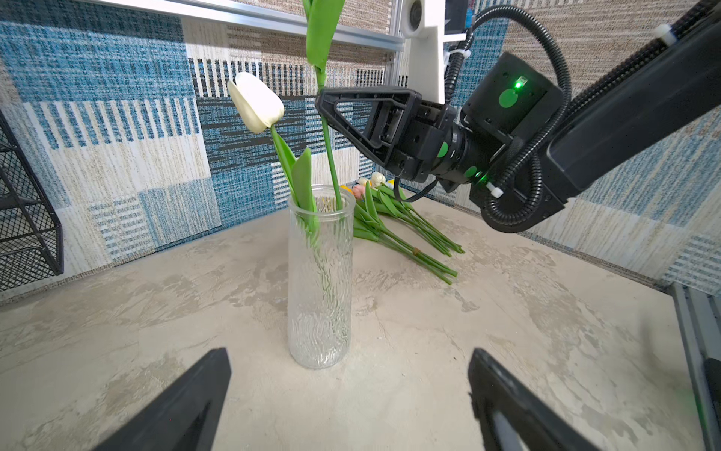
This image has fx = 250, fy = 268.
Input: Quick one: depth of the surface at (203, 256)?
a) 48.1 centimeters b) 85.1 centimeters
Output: a
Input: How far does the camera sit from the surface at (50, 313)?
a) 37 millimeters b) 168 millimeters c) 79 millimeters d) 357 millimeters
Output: d
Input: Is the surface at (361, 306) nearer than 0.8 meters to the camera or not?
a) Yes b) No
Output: a
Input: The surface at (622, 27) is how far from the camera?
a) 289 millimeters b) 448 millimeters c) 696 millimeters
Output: b
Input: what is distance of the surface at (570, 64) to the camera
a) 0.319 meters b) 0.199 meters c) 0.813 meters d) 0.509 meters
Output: d
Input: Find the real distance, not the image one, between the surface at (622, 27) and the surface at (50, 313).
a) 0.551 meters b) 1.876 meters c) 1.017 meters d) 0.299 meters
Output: c
